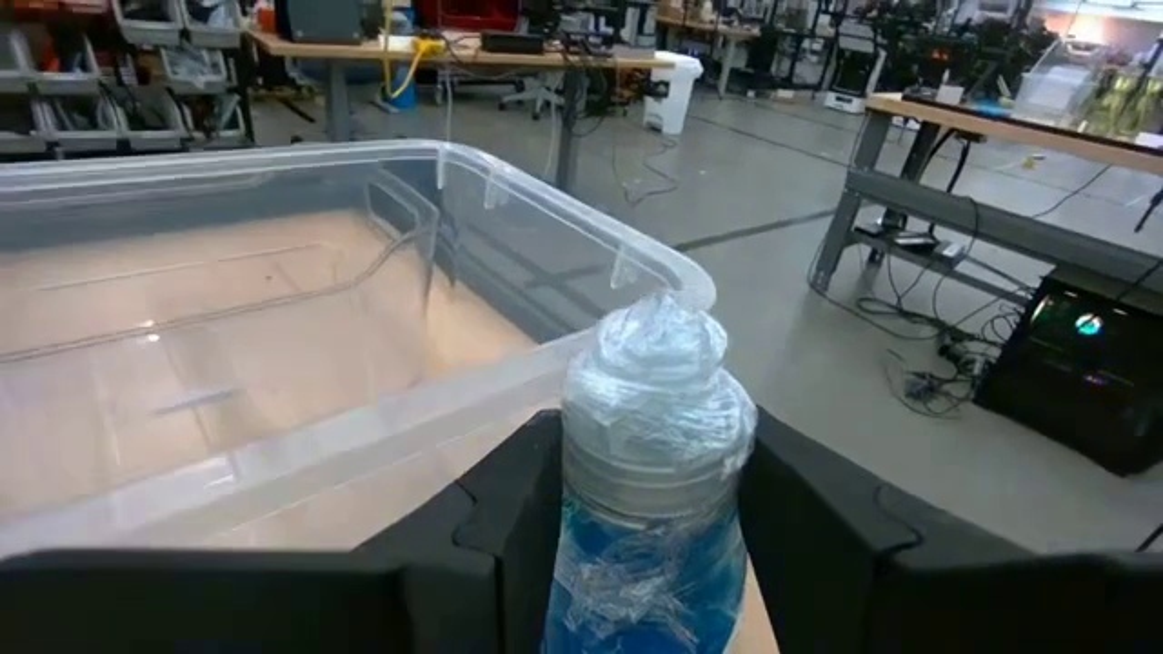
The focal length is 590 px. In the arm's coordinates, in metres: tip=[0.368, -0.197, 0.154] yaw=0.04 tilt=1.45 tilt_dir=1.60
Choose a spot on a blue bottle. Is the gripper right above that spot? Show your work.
Blue bottle: at (655, 547)
Spot straight below the gripper: (640, 428)
Gap right in the picture ≈ 0.002 m
Gap up in the picture ≈ -0.021 m
Picture right, in the arm's axes = (cos(yaw), sin(yaw)) = (cos(0.04), sin(0.04)) = (0.999, 0.040)
Picture up, in the arm's axes = (-sin(yaw), cos(yaw)) = (-0.040, 0.999)
Move = gap right × picture right + gap up × picture up = 0.002 × (0.999, 0.040) + (-0.021) × (-0.040, 0.999) = (0.003, -0.021) m
Target = tip + move = (0.368, -0.197) + (0.003, -0.021) = (0.371, -0.218) m
Length of the move = √(0.003² + (-0.021)²) = 0.021 m
Lined up (within 0.02 m)? 0.021 ≥ 0.02, so no
